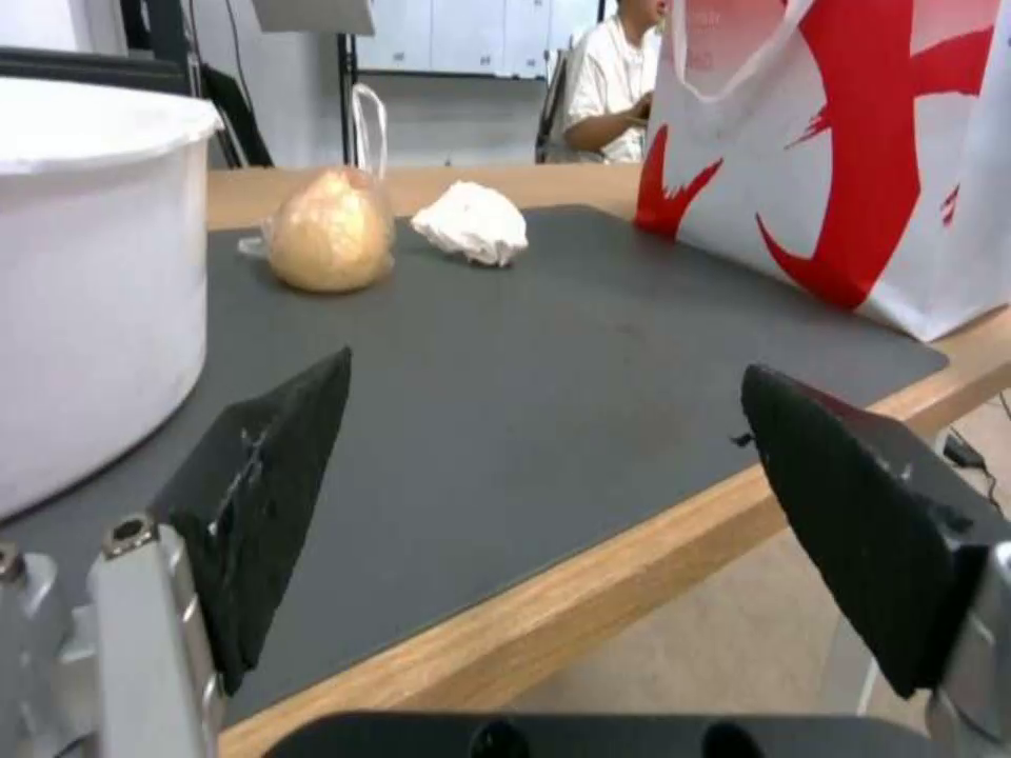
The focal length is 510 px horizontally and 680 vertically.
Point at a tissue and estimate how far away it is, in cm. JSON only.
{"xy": [475, 222], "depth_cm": 41.9}
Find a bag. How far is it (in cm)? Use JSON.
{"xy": [830, 138], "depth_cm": 37.2}
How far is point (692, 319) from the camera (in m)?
0.381
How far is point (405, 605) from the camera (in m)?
0.170
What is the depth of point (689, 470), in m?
0.240
